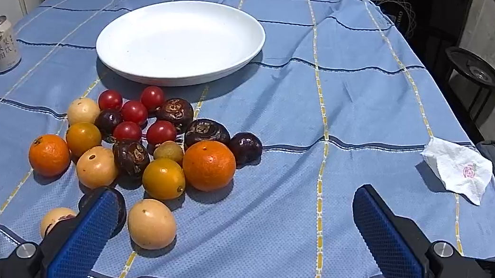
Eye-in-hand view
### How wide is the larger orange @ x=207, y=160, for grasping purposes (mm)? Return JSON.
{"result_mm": 46}

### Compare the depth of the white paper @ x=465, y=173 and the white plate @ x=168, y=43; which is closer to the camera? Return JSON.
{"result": "white paper"}

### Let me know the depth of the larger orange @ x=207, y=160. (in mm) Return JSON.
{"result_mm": 243}

